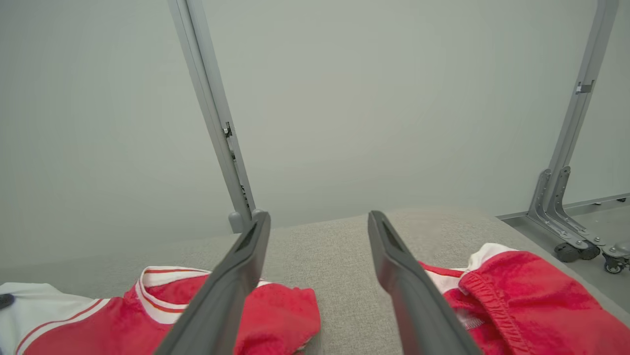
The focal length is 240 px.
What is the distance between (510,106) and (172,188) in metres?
0.961

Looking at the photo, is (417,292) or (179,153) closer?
(417,292)

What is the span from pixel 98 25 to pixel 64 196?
46.8 cm

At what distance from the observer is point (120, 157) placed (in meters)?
0.630

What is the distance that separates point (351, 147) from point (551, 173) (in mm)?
639

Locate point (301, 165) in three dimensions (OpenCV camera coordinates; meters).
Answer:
(-0.037, -0.090, 0.678)

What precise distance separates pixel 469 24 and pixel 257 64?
0.509 m

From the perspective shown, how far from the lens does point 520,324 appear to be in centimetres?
17.1

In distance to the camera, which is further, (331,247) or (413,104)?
(413,104)

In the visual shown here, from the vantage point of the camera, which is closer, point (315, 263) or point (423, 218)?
point (315, 263)

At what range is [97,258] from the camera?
15.82 inches

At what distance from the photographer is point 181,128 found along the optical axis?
61.4 cm

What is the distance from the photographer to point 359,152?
2.211ft

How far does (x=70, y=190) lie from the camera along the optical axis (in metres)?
0.656

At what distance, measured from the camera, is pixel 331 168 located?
68.8cm

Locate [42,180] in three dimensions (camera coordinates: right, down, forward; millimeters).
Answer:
(-753, -48, 635)

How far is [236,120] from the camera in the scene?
0.614 metres
